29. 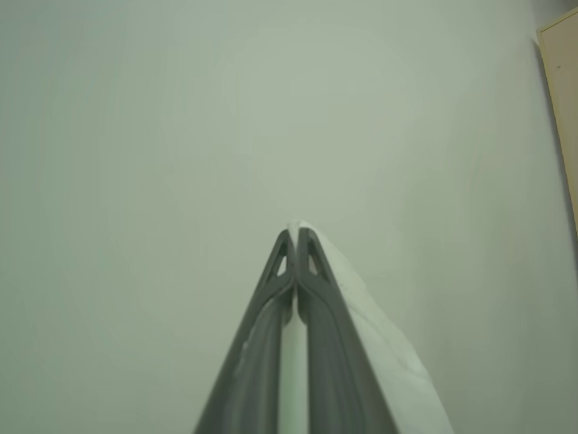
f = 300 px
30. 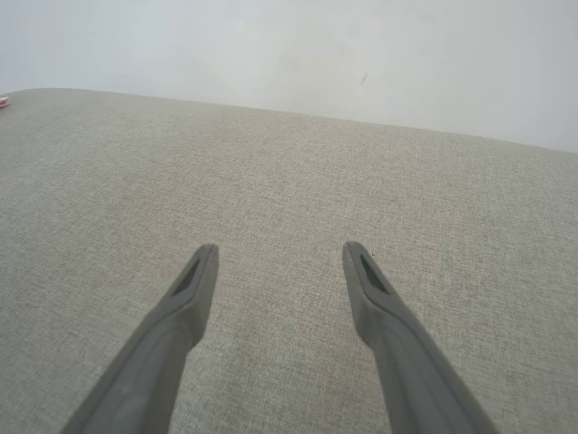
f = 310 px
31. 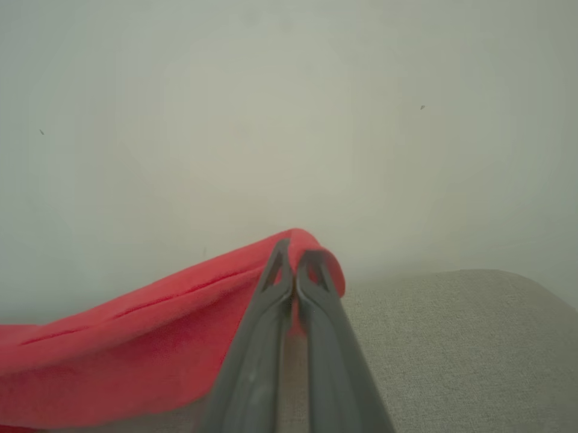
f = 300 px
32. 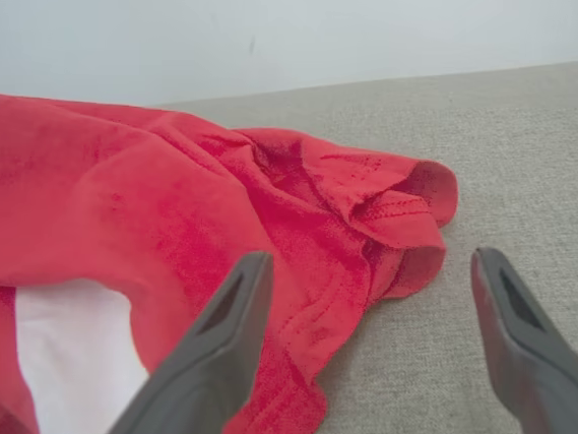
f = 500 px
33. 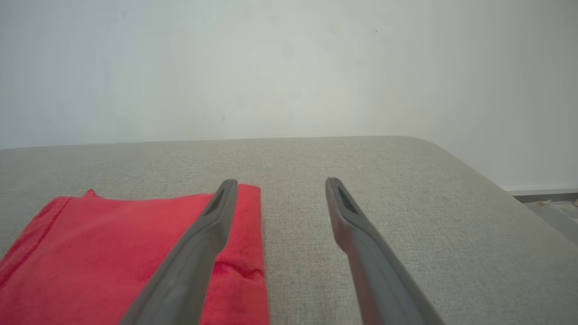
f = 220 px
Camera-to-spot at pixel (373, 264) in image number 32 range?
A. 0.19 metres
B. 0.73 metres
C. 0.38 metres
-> A.
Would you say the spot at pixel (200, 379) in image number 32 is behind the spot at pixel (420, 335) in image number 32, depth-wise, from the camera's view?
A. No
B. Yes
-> A.
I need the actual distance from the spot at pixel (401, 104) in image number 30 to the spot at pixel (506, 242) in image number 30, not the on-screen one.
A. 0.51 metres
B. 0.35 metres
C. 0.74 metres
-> B.
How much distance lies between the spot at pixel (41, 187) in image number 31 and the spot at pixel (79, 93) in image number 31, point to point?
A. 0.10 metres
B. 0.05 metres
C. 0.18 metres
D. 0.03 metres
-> C.
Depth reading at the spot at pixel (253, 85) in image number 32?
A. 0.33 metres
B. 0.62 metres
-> B.
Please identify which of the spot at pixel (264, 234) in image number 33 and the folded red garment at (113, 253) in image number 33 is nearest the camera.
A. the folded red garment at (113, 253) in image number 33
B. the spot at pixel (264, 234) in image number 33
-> A.
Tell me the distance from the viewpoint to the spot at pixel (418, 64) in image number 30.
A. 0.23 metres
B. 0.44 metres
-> B.
